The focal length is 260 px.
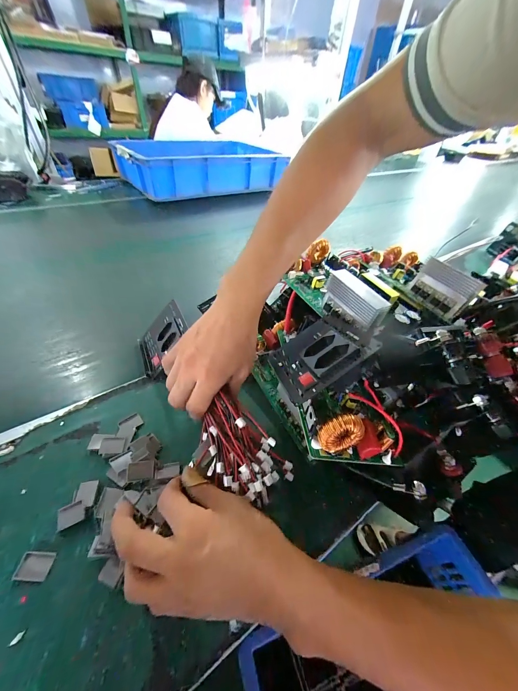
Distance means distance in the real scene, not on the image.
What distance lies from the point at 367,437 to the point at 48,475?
12.62 inches

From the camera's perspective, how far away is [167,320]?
1.272 feet

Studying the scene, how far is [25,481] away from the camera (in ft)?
0.86

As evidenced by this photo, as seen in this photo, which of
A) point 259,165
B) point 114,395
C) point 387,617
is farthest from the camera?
point 259,165

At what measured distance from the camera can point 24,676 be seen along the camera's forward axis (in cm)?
18.0

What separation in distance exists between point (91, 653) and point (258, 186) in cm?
122.4

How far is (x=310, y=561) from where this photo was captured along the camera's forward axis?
0.626 ft

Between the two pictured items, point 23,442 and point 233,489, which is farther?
point 23,442

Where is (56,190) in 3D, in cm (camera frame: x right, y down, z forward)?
(-76.5, -58.4, 97.4)

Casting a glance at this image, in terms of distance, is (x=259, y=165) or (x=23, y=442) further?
(x=259, y=165)

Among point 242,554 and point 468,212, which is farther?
point 468,212

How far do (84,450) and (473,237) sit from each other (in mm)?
2889

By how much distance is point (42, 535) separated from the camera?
0.23 m

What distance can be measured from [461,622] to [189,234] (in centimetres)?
85.6

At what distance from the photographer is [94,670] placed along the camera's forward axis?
0.19 metres

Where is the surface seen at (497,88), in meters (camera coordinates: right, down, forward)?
(0.178, -0.192, 0.193)

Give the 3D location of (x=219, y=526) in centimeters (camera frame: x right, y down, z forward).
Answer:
(-3.0, 13.9, 19.9)

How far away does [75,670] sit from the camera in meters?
0.19

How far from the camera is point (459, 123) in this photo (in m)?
0.22

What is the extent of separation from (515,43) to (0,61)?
149.0 centimetres

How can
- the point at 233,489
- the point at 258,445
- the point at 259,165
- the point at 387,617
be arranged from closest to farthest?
1. the point at 387,617
2. the point at 233,489
3. the point at 258,445
4. the point at 259,165

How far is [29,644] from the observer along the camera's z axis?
19.1 cm

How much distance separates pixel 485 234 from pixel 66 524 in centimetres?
300.2
